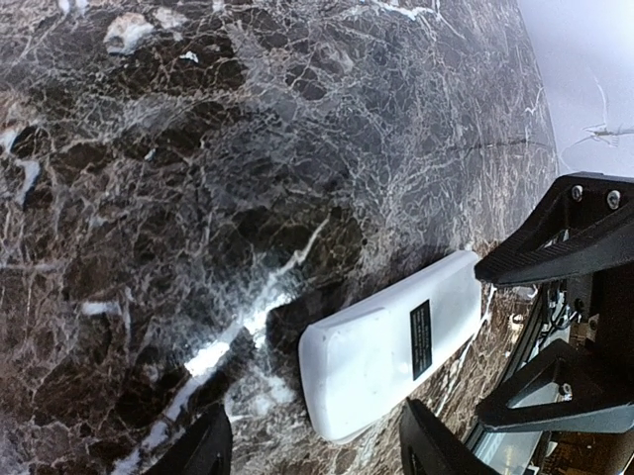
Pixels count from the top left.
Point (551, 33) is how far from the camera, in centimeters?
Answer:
40.4
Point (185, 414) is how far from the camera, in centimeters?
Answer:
9.6
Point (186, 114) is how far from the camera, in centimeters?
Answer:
9.5
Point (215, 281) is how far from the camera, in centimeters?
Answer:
10.4
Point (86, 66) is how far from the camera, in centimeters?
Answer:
7.4
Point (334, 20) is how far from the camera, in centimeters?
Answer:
13.3
